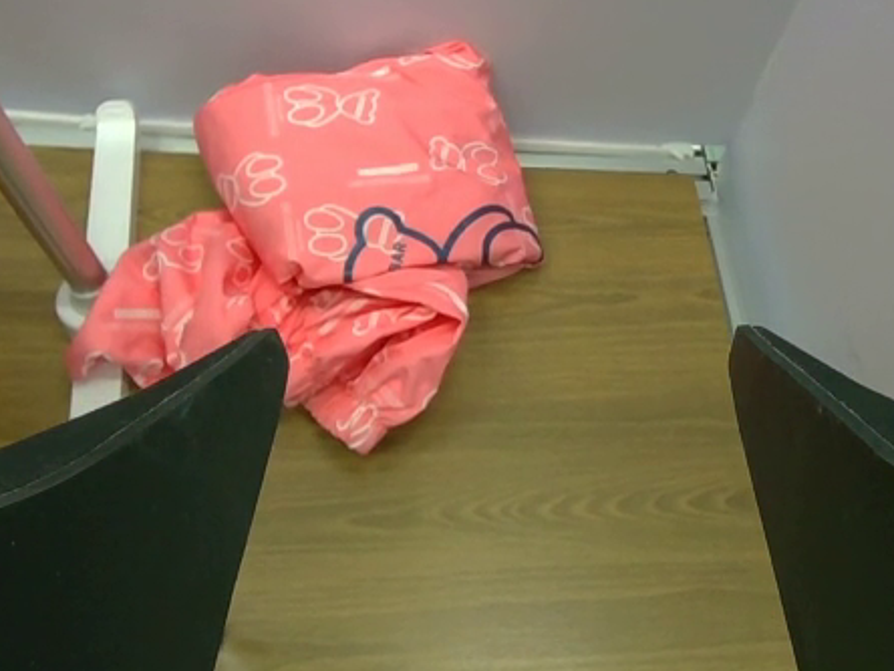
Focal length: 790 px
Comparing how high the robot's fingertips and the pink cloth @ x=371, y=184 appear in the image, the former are lower.
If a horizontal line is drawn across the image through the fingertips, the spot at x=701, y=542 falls below it.
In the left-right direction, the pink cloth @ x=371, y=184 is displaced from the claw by 11 cm to the left.
